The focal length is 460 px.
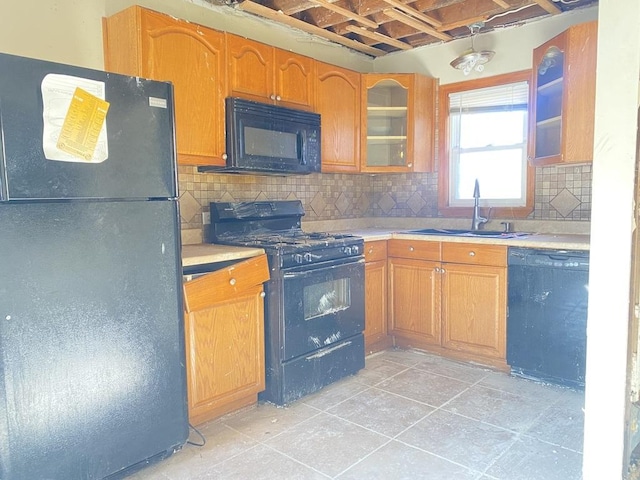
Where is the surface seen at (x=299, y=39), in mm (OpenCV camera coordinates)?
(-154, -1511, 3465)

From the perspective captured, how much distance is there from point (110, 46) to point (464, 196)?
2690 millimetres

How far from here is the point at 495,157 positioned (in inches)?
139

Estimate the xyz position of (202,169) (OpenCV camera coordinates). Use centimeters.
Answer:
(-73, -44, 284)

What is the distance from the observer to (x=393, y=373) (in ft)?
9.78

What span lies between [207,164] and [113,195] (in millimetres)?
904

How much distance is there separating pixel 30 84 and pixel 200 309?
1.15 metres

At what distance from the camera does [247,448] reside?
6.88ft

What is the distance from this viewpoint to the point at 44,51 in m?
2.23

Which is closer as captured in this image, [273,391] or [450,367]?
[273,391]

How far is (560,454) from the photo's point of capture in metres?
2.01

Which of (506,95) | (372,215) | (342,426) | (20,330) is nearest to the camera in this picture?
(20,330)

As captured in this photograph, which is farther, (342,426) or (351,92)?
(351,92)

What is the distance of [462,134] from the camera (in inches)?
145

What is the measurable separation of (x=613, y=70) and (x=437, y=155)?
2.35 meters

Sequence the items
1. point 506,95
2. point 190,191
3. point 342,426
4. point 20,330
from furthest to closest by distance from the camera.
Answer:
point 506,95 → point 190,191 → point 342,426 → point 20,330

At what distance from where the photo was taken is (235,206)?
2.91m

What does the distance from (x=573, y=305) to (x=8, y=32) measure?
3.19m

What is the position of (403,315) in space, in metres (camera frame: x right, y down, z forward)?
(0.62, 0.56, 3.39)

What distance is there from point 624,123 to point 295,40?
8.46 ft

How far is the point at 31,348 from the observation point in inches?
61.4

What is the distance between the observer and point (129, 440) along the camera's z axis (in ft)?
5.98

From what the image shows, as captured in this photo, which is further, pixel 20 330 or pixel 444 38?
pixel 444 38
